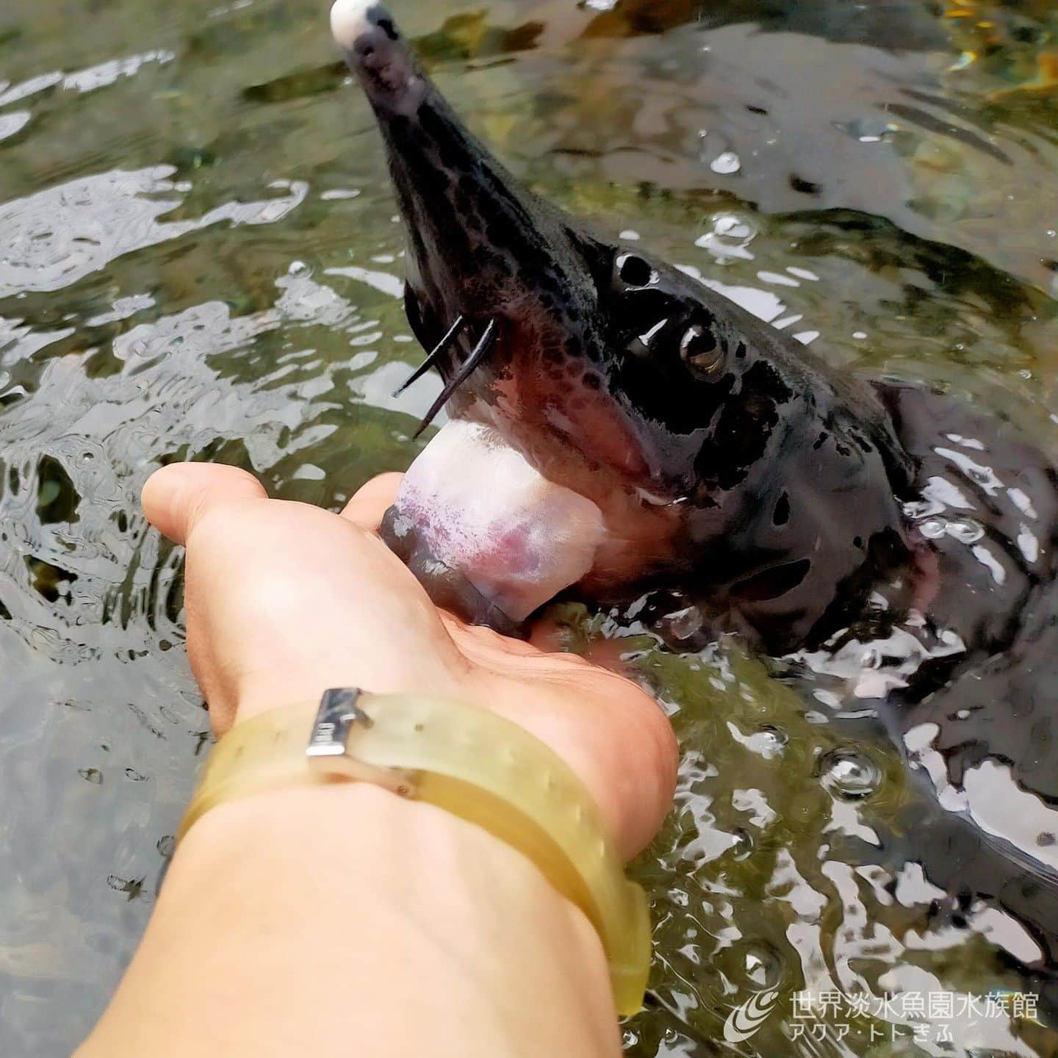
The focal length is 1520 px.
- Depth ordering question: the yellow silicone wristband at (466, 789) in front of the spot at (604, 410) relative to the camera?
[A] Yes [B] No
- A
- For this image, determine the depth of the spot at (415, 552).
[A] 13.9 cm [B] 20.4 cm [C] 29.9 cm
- C
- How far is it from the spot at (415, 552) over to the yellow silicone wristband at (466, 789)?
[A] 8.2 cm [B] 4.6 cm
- A
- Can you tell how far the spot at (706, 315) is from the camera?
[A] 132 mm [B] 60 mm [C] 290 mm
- C
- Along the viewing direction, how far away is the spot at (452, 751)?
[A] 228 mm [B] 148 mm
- A
